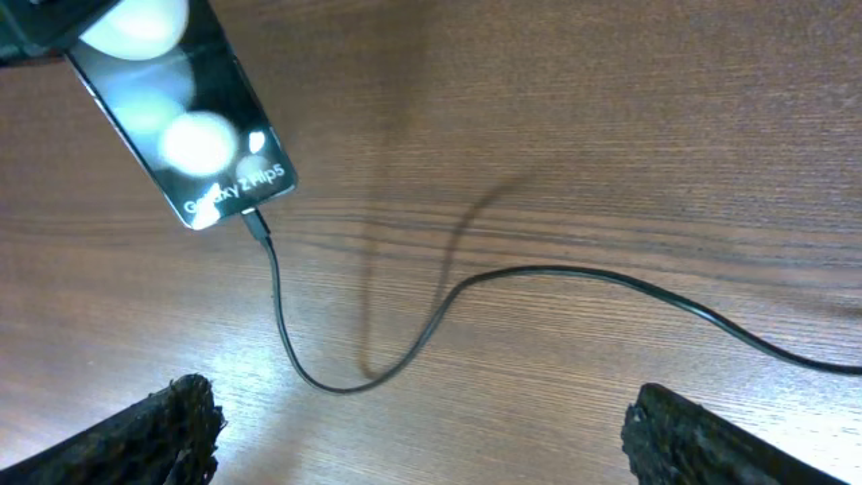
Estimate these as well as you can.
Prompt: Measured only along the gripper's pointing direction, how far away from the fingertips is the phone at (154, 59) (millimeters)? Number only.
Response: 152

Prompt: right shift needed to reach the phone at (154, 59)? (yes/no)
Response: no

